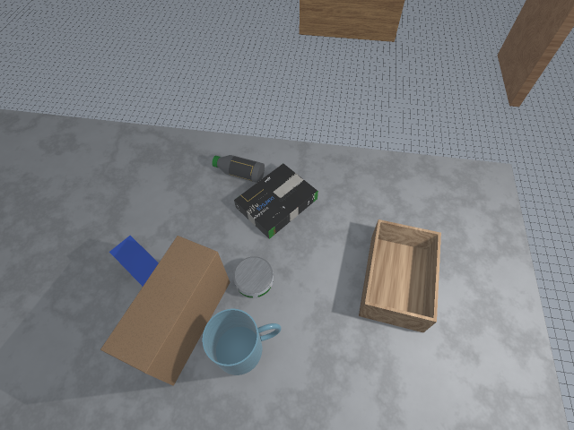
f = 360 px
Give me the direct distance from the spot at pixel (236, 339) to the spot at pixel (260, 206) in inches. 11.9
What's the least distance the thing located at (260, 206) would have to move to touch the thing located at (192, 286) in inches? 5.3
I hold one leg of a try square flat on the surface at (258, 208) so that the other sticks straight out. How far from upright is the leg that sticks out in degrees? 0
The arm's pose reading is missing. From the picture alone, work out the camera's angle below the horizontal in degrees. 58
